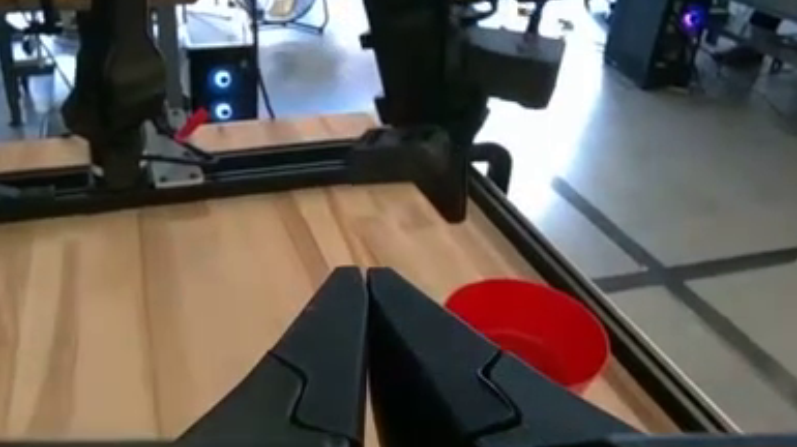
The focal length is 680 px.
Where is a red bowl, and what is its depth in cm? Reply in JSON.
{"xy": [537, 323], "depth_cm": 52.8}
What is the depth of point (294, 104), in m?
3.160
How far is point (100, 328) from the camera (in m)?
0.542
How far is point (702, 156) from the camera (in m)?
2.821
